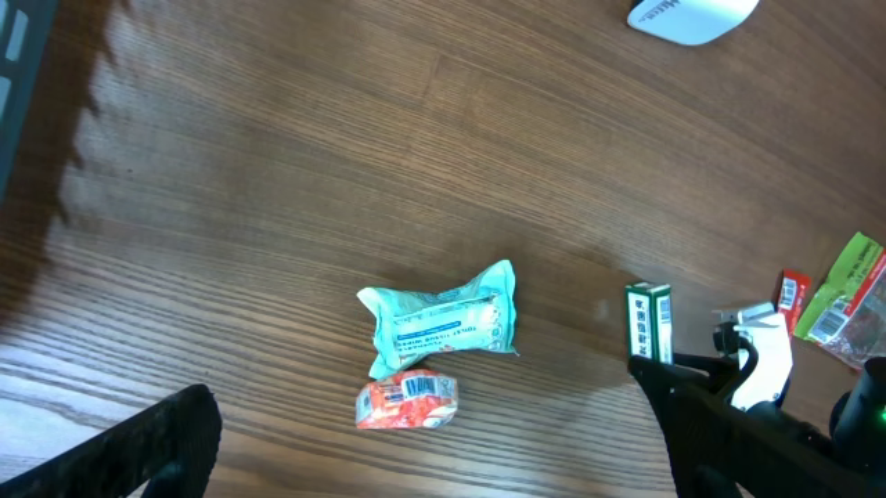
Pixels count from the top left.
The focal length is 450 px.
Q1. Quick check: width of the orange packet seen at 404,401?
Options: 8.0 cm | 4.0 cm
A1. 4.0 cm

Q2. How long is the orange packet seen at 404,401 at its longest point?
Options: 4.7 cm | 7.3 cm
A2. 7.3 cm

